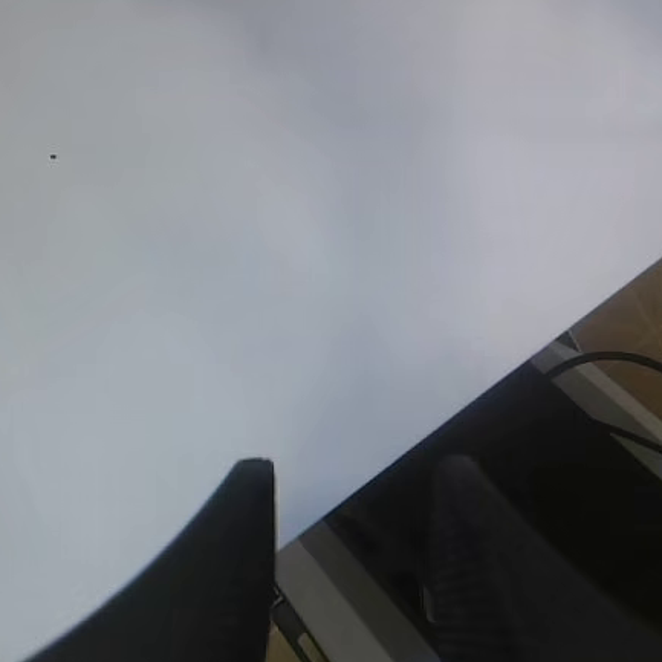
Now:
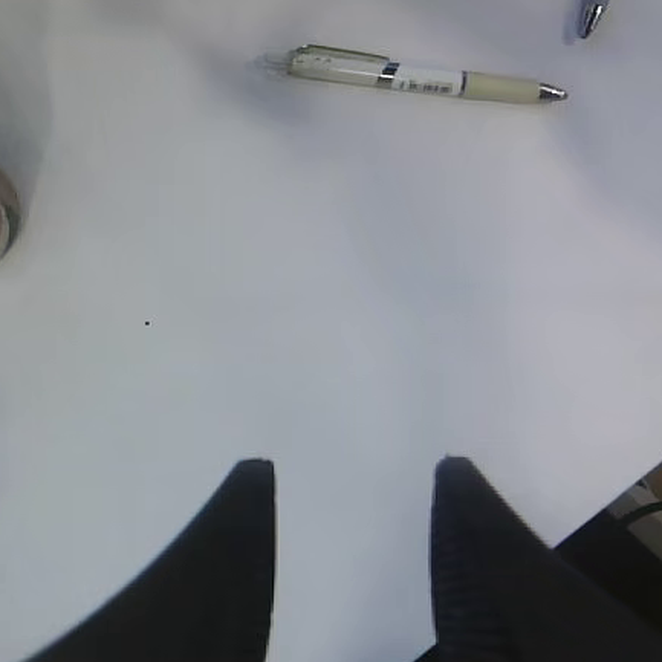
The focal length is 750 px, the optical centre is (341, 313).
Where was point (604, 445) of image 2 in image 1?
[541, 293]
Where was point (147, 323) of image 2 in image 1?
[52, 157]
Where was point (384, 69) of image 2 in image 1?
out of view
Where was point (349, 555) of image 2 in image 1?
[281, 402]
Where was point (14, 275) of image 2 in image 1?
out of view
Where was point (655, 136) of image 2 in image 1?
out of view
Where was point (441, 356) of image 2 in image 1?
[378, 200]
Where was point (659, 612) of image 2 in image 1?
[582, 458]
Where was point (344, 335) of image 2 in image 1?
[275, 175]
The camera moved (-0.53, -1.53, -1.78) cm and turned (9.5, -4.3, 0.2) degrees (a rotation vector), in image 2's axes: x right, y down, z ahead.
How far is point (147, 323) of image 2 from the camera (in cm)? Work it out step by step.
Same point in image 1: (52, 157)
Lens distortion: small
Corrected for the turn = (52, 157) rotated by (-9.5, 4.3, -0.2) degrees = (120, 287)
Disparity in y = 287 - 323 = -36 px
Pixels from centre = 287 - 313 = -26 px
Depth = (focal length * move down - pixels from centre * move ahead) / disparity = (750 * (-1.53) - (-26) * (-1.78)) / (-36) = (-1147.5 - 46.28) / (-36) = -1193.78 / (-36) = 33.2 cm
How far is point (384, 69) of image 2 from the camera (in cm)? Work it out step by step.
Same point in image 1: out of view, so can't triangulate
Depth by eye ≈ 35.6 cm
